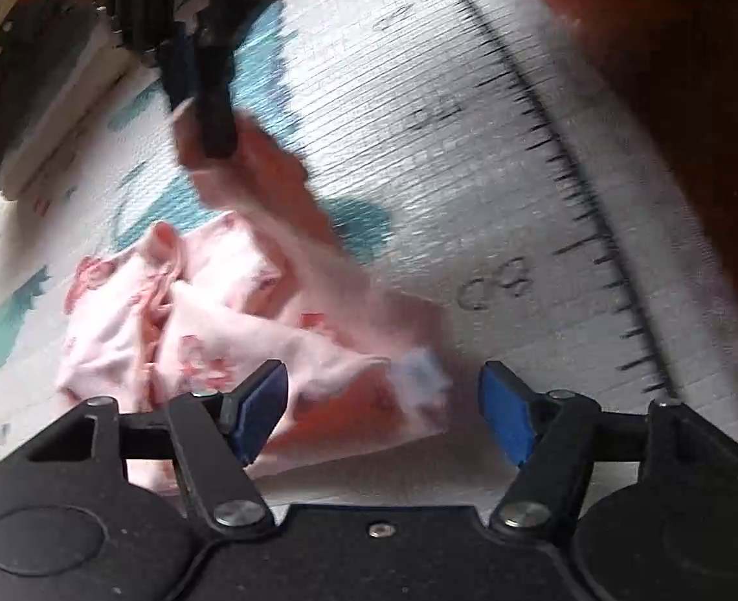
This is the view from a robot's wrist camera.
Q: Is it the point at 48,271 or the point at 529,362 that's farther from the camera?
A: The point at 48,271, it's more distant.
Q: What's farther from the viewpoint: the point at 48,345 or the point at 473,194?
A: That's the point at 48,345.
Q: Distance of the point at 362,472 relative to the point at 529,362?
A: I get 6.7 centimetres.
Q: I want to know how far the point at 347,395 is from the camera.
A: I'd estimate 14.7 centimetres.
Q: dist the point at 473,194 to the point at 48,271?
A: 38.9 centimetres or so.
